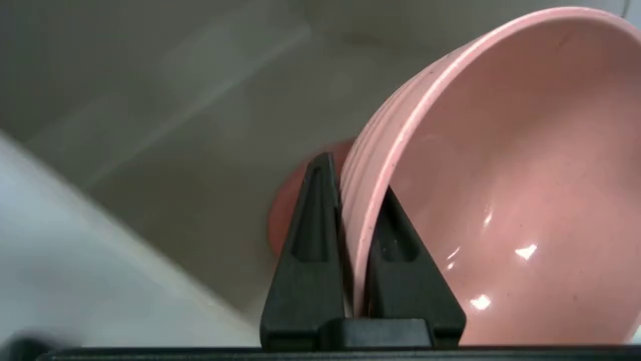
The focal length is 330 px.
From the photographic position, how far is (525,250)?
0.16m

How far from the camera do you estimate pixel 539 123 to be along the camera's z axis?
0.473 ft

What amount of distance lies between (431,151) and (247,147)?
360mm

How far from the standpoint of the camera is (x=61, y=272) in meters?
0.10

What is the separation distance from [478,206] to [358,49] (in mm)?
454

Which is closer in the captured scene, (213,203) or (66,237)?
(66,237)

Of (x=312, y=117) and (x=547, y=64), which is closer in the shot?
(x=547, y=64)

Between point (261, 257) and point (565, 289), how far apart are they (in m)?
0.28

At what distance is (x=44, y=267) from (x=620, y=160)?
21.3 centimetres

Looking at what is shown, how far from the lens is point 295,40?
641mm

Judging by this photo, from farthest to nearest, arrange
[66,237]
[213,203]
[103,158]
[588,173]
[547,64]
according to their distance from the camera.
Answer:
[103,158] → [213,203] → [588,173] → [547,64] → [66,237]

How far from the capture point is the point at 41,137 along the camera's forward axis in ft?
1.53

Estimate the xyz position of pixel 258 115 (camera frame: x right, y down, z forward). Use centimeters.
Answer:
(-9.6, -11.2, 51.4)

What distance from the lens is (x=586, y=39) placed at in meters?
0.10

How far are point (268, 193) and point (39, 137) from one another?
0.35m

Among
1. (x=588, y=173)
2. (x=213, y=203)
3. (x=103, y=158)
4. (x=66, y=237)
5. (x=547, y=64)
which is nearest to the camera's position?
(x=66, y=237)

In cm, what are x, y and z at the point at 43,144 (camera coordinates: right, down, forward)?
(-40.2, -6.2, 47.5)

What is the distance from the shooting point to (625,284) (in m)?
0.14

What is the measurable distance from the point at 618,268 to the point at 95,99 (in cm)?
60.5

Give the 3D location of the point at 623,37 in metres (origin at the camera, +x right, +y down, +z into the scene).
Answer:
(0.095, -0.047, 0.103)

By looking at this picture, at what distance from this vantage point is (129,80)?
506 mm

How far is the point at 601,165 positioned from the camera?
141mm

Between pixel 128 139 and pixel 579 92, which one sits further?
pixel 128 139
